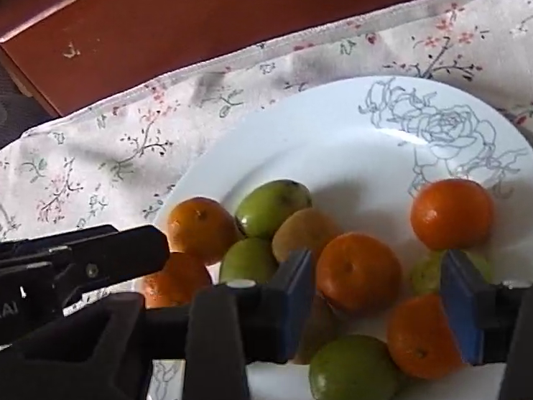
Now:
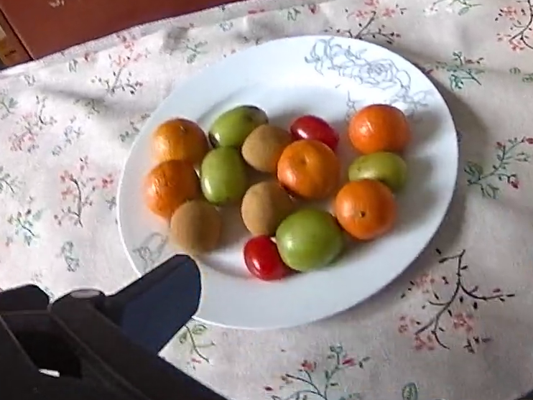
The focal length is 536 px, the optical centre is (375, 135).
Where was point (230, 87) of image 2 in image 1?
[266, 152]
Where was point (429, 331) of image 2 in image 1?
out of view
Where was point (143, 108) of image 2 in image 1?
[170, 174]
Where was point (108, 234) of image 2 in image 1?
hidden
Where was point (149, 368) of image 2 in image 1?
on the gripper
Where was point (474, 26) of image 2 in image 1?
out of view
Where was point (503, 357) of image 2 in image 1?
out of view
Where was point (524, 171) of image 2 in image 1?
out of view
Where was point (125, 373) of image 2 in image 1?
on the gripper
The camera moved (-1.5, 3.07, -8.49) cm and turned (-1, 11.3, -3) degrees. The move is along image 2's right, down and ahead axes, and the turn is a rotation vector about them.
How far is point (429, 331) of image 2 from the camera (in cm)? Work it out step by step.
Same point in image 1: out of view, so can't triangulate
Depth by eye ≈ 23.7 cm
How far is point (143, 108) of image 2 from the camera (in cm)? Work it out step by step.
Same point in image 1: (170, 174)
Lens distortion: too large to triangulate
Depth by eye ≈ 36.7 cm
